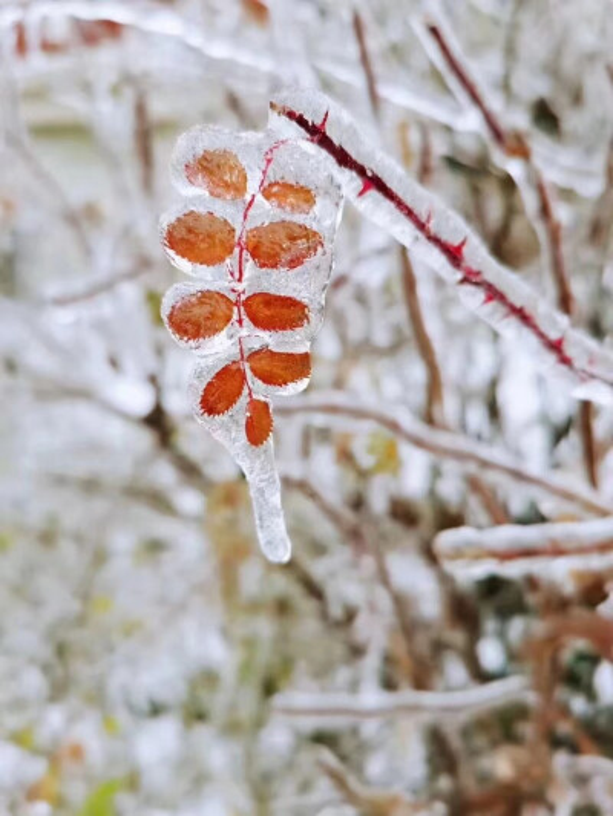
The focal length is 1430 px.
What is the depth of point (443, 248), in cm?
28.8
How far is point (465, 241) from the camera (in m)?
0.289
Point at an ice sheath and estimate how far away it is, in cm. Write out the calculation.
Location: (250, 290)
Opposite edges: (247, 133), (272, 559)
Apparent size = sqrt((272 - 247)**2 + (559 - 133)**2) = 427 px
Physical size ~ 8.2 cm
Distance from the camera = focal length * physical size / apparent size = 1430 * 8.2 / 427 = 27.5 cm
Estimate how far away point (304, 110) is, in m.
0.261
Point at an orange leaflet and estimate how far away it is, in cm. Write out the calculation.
Location: (282, 244)
Opposite edges: (247, 247), (322, 242)
Apparent size = sqrt((322 - 247)**2 + (247 - 242)**2) = 75 px
Physical size ~ 1.4 cm
Distance from the camera = focal length * physical size / apparent size = 1430 * 1.4 / 75 = 26.7 cm
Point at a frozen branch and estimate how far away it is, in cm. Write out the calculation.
Location: (540, 195)
Opposite edges: (439, 16), (595, 484)
Apparent size = sqrt((595 - 439)**2 + (484 - 16)**2) = 493 px
Physical size ~ 13.8 cm
Distance from the camera = focal length * physical size / apparent size = 1430 * 13.8 / 493 = 40.0 cm
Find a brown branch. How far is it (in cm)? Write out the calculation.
Location: (423, 343)
Opposite edges: (402, 247), (440, 424)
Apparent size = sqrt((440 - 402)**2 + (424 - 247)**2) = 181 px
Physical size ~ 5.7 cm
Distance from the camera = focal length * physical size / apparent size = 1430 * 5.7 / 181 = 45.0 cm
